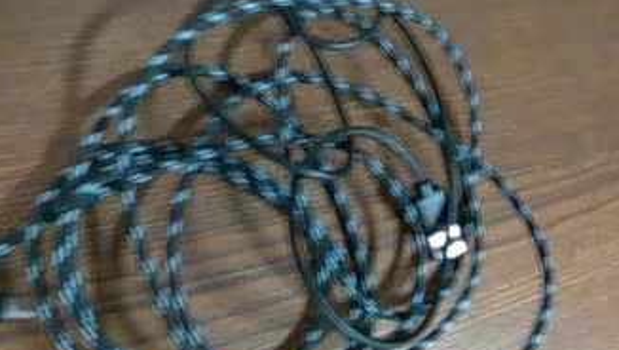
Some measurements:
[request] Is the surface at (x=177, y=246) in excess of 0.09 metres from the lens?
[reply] Yep.
